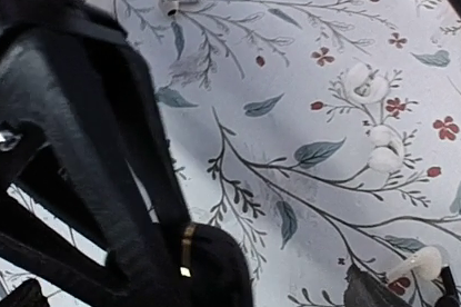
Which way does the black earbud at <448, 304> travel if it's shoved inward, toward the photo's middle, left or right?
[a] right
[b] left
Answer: b
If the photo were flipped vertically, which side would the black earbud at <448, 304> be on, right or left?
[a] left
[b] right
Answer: b
